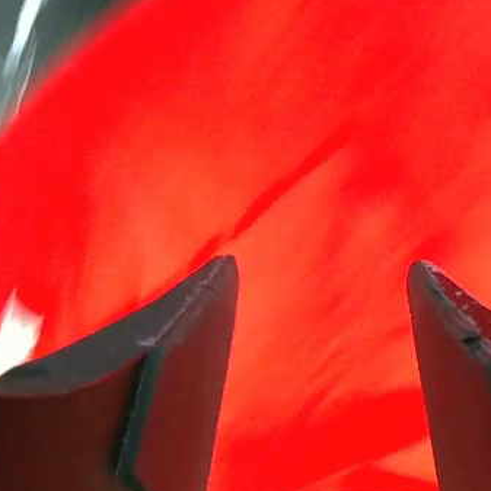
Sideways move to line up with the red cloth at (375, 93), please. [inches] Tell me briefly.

Roughly 1.0 inches to the right.

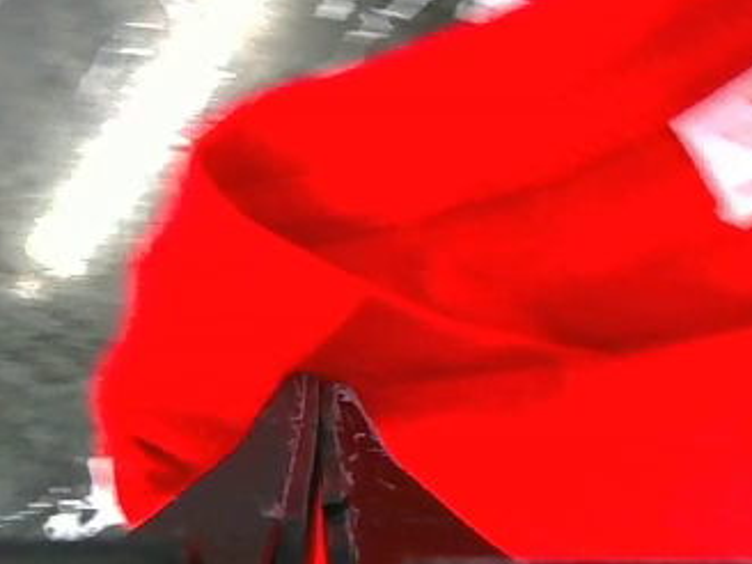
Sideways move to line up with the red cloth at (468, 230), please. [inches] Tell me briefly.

Roughly 0.9 inches to the right.

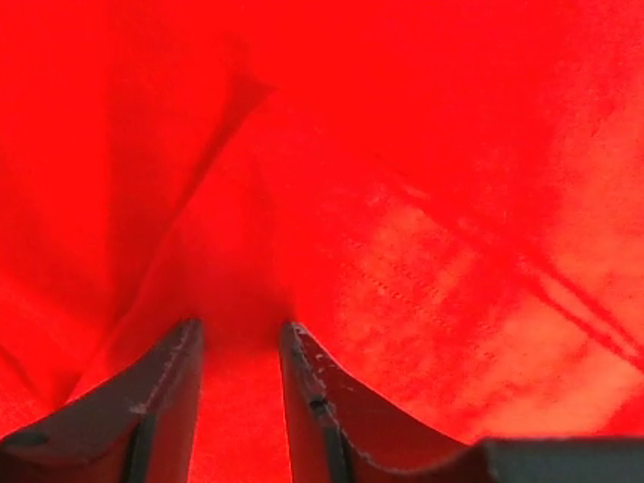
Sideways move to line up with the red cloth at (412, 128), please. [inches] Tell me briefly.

Roughly 1.6 inches to the right.

